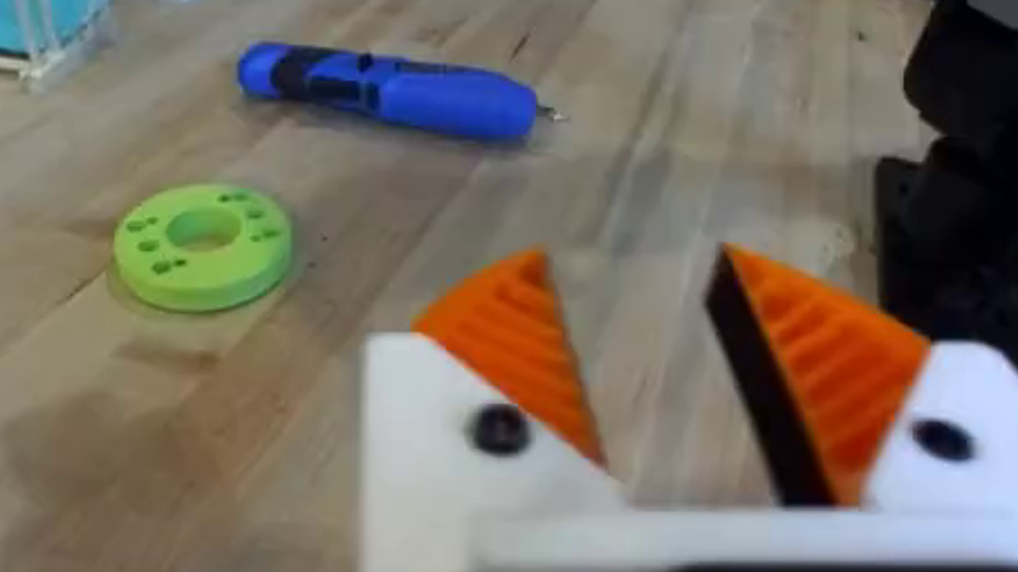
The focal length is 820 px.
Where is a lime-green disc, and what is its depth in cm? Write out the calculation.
Position in the image: (205, 236)
Opposite edges: (115, 247), (290, 247)
Span in the image = 290 − 115 = 175 px
True span ≈ 8.7 cm
Depth = focal length × true span / span in the image = 820 × 8.7 / 175 = 40.8 cm
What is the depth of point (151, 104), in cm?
56.9
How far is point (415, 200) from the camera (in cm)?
49.6
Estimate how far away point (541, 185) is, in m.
0.52
